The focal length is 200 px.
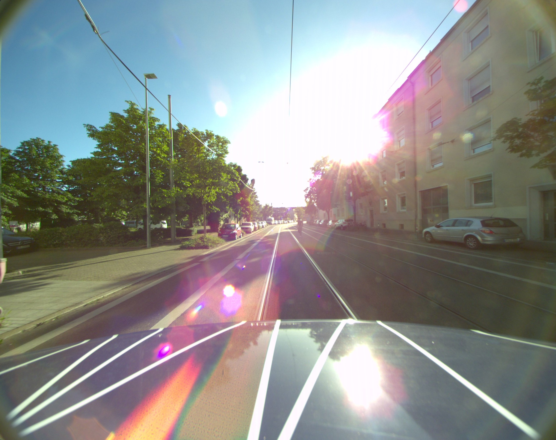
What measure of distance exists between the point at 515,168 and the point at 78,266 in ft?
67.1

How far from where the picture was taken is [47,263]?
863 centimetres

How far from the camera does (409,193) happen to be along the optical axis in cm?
1819

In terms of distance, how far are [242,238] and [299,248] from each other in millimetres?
10358

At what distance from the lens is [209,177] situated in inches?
471

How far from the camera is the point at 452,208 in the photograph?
13.7 meters

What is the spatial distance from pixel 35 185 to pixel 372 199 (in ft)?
124

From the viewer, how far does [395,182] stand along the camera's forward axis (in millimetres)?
20522

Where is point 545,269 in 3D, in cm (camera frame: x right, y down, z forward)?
(813, 144, 595)

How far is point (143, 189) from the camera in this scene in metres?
13.4

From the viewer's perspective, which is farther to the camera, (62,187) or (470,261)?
(62,187)

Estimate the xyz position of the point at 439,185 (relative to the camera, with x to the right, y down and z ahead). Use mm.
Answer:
(12048, -2768, 14655)

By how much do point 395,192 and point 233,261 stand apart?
19.2 m

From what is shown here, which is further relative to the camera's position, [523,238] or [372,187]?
[372,187]

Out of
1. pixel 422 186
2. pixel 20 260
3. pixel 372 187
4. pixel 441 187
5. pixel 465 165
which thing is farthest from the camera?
pixel 372 187

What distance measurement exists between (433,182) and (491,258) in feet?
31.8

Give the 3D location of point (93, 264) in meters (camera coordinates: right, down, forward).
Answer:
(-7.62, 1.73, 8.02)

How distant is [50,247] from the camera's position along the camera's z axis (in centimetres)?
1134

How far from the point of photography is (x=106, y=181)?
1104 cm

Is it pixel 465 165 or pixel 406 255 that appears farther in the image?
pixel 465 165

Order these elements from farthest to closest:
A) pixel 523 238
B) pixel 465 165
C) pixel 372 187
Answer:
pixel 372 187 → pixel 465 165 → pixel 523 238

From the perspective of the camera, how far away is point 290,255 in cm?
913

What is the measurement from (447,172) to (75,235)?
24.3 meters
